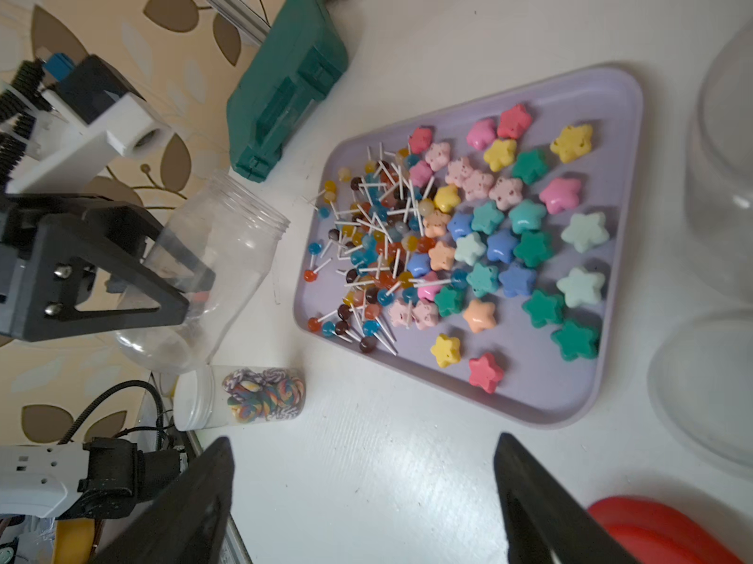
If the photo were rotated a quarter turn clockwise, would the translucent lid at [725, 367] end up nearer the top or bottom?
bottom
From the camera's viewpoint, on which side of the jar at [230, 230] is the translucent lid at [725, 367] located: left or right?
right
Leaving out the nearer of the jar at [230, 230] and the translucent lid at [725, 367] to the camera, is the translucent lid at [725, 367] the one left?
no
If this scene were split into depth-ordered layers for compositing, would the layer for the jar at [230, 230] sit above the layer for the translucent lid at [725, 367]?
no
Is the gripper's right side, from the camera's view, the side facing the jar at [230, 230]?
no
